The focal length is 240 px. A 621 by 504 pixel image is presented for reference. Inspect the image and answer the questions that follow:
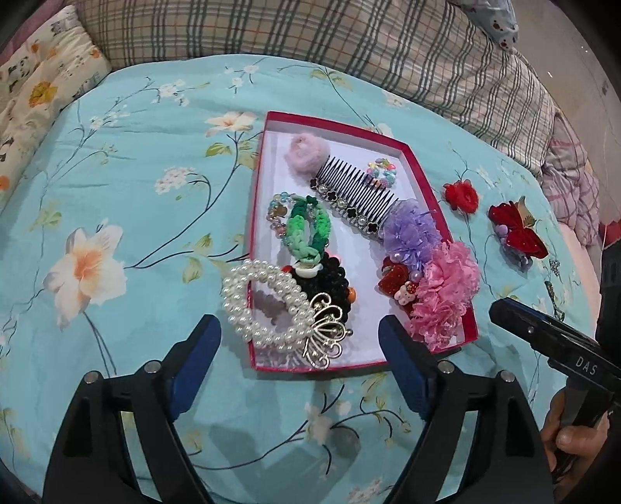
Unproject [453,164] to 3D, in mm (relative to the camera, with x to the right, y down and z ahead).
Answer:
(268, -154, 330)

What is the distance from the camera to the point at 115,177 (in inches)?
8.01

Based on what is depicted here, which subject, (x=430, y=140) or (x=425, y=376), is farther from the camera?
(x=430, y=140)

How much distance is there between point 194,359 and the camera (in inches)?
3.22

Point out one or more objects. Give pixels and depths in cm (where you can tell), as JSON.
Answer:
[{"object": "green braided tie", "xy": [306, 232]}, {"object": "red box", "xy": [259, 216]}, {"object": "pearl bracelet", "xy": [248, 306]}, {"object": "purple scrunchie", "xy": [411, 232], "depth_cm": 19.7}, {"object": "black comb", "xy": [360, 190], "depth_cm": 22.9}]

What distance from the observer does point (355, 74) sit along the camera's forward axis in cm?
35.8

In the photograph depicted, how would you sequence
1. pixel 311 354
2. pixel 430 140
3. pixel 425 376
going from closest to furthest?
1. pixel 425 376
2. pixel 311 354
3. pixel 430 140

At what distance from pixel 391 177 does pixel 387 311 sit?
174mm

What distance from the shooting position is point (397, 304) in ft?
0.667

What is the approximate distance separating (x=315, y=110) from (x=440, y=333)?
32.4cm

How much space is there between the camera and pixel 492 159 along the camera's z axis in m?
0.382

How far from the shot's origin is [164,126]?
0.814ft

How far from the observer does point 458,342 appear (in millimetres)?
186

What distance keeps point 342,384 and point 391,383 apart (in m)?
0.043

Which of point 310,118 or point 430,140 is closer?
point 310,118

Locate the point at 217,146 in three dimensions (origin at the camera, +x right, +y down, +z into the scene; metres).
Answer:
(-0.095, -0.126, 0.250)

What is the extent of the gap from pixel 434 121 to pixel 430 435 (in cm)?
52.1

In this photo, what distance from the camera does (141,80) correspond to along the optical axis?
26.6cm
